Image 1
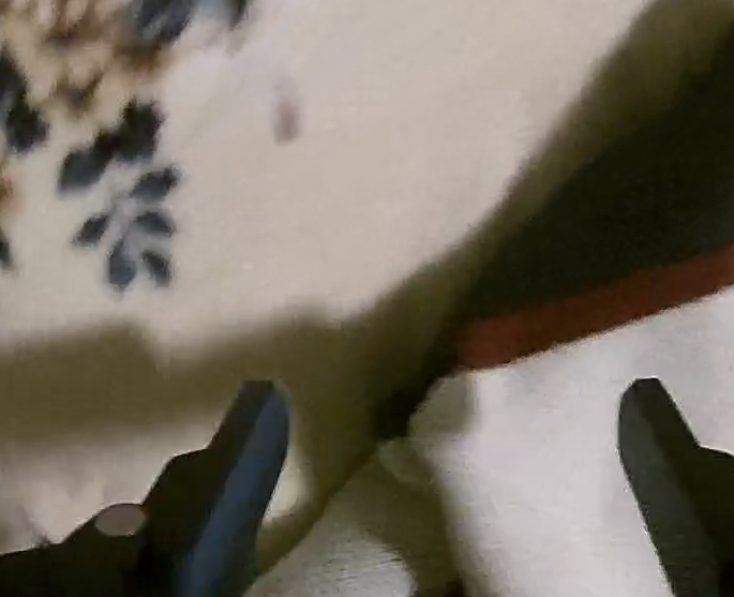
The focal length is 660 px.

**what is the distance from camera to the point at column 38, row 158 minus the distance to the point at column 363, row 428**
-31 mm

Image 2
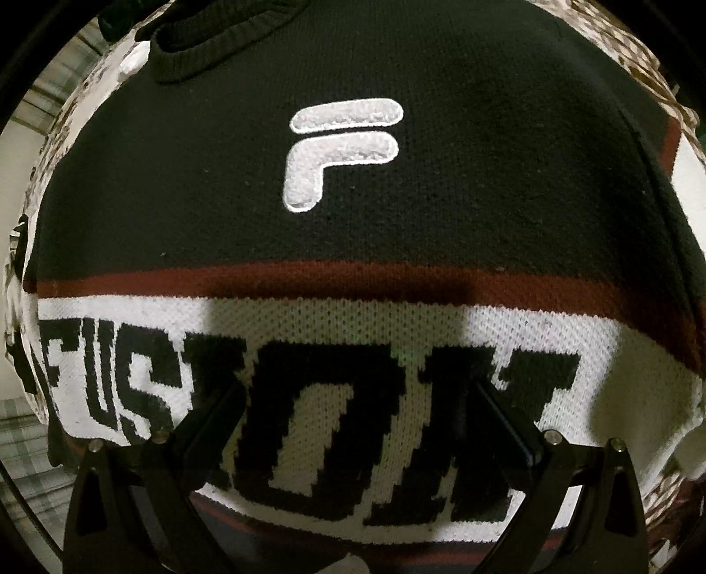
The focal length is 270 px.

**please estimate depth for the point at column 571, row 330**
86 mm

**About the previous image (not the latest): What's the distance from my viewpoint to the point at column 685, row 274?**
172 mm

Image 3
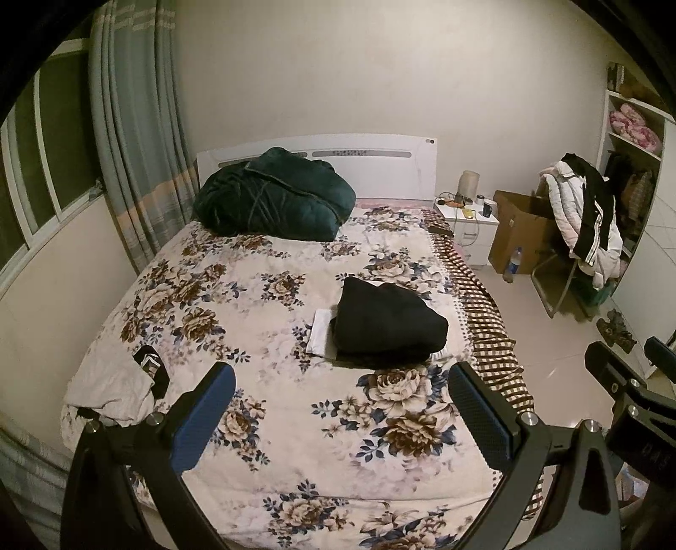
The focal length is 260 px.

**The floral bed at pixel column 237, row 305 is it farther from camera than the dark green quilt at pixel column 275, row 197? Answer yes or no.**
no

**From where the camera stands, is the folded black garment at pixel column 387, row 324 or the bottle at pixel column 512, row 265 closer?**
the folded black garment

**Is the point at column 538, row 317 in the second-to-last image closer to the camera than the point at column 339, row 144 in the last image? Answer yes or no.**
yes

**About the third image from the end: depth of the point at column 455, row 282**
198 mm

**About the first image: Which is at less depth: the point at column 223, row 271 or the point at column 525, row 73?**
the point at column 223, row 271

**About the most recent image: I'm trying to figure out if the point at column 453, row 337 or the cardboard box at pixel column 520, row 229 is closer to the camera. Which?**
the point at column 453, row 337

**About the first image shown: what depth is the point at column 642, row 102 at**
228 mm

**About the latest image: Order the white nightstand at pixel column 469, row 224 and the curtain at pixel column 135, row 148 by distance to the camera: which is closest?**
the curtain

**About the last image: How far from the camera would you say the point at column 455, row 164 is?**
1680 mm

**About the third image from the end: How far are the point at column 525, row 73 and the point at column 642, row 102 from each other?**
55 mm

